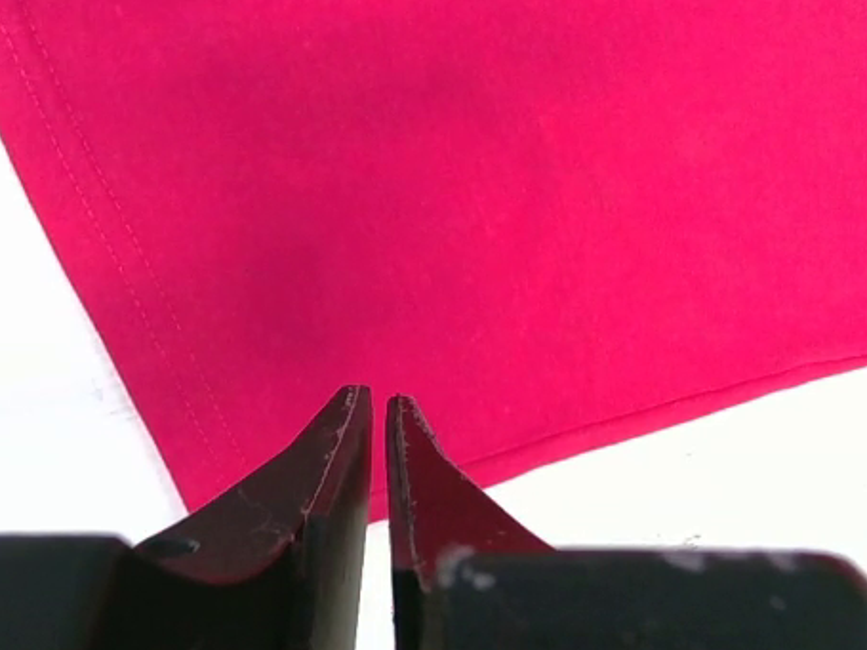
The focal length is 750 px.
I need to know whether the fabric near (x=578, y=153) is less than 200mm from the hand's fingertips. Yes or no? Yes
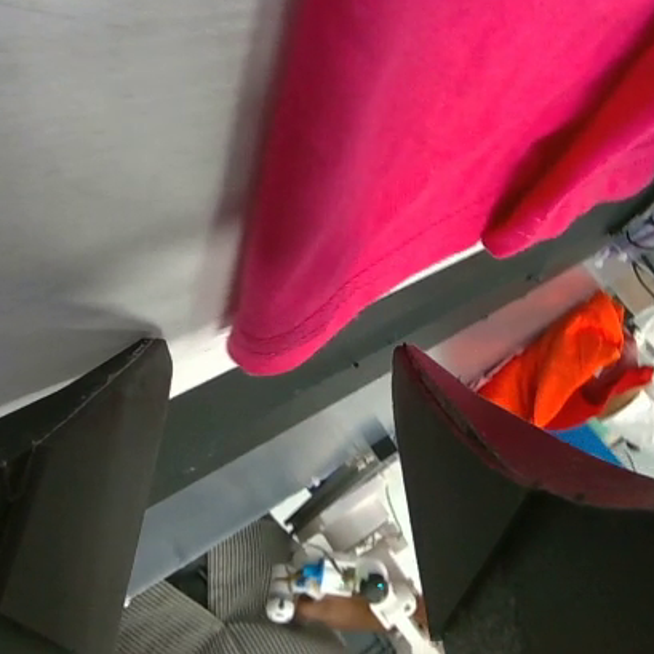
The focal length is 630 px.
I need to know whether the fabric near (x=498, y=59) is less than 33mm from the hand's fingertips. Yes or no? No
